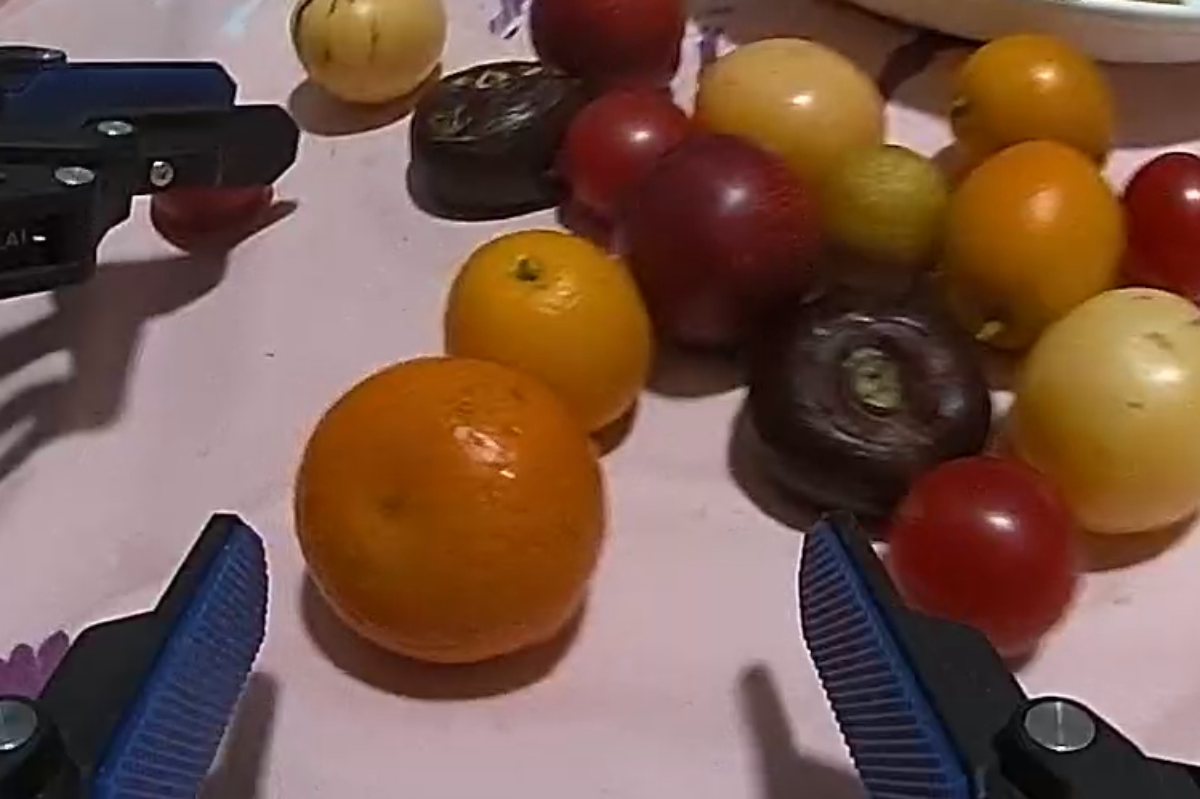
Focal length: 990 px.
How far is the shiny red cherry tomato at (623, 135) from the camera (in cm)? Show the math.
Physical size ≈ 2.9 cm
Opposite edges: (571, 196), (661, 92)
Size in the image = √((661 − 571)² + (196 − 92)²) = 138 px
Depth = focal length × physical size / size in the image = 990 × 2.9 / 138 = 20.8 cm
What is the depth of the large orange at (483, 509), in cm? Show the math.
Physical size ≈ 4.3 cm
Opposite edges: (295, 509), (603, 509)
Size in the image = 603 − 295 = 308 px
Depth = focal length × physical size / size in the image = 990 × 4.3 / 308 = 13.8 cm
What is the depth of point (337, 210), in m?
0.23
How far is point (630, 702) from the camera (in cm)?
13.6
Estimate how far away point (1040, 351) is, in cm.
14.7
